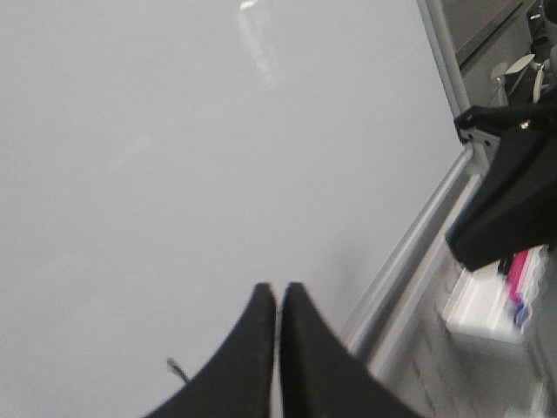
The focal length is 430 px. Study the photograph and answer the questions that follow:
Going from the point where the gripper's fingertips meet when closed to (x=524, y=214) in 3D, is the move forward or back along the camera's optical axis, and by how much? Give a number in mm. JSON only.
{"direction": "forward", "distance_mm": 102}

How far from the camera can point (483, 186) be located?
0.24m

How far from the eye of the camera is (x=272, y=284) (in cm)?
34.7

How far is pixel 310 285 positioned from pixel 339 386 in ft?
1.04

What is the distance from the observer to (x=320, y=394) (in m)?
0.07

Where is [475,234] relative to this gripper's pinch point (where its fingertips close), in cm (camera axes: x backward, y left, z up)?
(-10.6, -10.1, 1.1)

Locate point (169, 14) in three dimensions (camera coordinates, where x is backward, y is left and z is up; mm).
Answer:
(-305, 77, 125)

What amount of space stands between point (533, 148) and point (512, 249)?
64 mm

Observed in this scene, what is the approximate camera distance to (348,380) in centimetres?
7.1

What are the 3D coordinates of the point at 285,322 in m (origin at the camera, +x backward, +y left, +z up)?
(-0.093, -0.001, -0.028)

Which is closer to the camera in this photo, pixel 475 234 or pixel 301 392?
pixel 301 392

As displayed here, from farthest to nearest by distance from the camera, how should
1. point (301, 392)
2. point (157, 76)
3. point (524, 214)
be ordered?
point (157, 76), point (524, 214), point (301, 392)

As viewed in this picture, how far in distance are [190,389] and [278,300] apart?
3.6 cm

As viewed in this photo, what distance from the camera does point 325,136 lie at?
41.8 centimetres

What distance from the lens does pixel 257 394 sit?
66 millimetres

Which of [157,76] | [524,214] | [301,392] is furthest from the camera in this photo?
[157,76]

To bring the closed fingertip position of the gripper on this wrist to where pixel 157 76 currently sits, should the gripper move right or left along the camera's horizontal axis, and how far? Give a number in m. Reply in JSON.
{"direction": "left", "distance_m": 0.082}

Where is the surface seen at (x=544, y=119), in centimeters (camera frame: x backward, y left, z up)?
(-25.5, -15.6, 4.2)

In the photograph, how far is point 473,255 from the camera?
0.23m

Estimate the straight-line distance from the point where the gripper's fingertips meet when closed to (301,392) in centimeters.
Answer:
4.7

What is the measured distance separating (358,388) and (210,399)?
0.02 meters

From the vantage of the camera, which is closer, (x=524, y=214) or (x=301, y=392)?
(x=301, y=392)

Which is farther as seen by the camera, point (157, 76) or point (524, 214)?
point (157, 76)

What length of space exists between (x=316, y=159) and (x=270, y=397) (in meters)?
0.35

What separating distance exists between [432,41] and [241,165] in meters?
0.42

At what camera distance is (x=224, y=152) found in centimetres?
32.4

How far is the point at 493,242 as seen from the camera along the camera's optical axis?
223 mm
